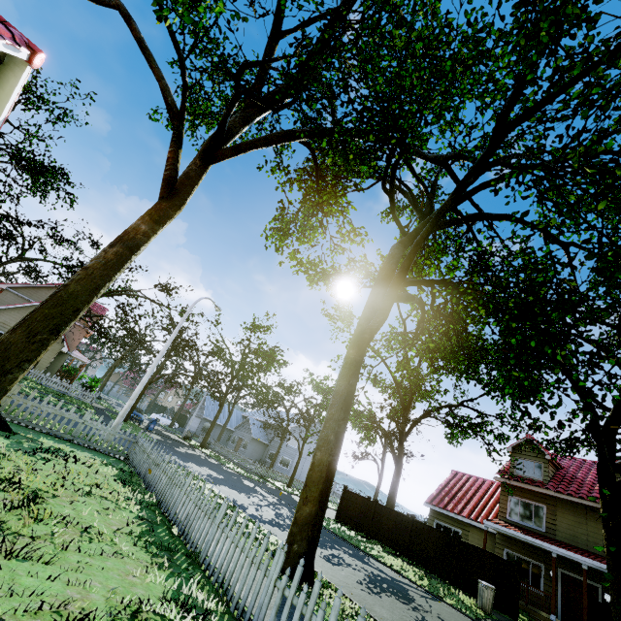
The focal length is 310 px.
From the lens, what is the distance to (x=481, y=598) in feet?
42.1

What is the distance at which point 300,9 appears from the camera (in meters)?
10.6

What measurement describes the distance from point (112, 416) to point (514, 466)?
30.6 metres

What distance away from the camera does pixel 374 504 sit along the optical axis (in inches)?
821

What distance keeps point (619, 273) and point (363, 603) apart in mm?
9446

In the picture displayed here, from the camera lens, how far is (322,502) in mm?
8008

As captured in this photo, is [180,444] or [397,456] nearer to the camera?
[397,456]

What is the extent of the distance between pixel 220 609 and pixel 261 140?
587 inches

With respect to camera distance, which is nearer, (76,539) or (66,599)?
(66,599)

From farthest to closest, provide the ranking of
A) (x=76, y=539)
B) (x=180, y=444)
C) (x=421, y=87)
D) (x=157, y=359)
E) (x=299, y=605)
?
(x=180, y=444) → (x=157, y=359) → (x=421, y=87) → (x=76, y=539) → (x=299, y=605)

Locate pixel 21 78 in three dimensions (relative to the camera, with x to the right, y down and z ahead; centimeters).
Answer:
(-535, -431, 576)

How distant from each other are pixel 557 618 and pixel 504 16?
84.9 feet

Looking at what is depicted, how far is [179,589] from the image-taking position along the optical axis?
4.52 meters

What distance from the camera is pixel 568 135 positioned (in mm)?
8305

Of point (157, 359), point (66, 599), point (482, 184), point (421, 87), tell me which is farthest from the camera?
point (157, 359)

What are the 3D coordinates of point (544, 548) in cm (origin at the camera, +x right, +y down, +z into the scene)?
(1231, 1251, 1631)

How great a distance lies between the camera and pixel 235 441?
4919 centimetres

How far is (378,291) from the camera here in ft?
35.3

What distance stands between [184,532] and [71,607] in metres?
3.75

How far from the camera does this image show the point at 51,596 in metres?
3.25

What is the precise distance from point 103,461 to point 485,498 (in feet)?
81.6

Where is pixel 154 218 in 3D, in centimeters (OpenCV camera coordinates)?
(-591, -348, 1179)

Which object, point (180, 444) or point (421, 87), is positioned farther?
point (180, 444)
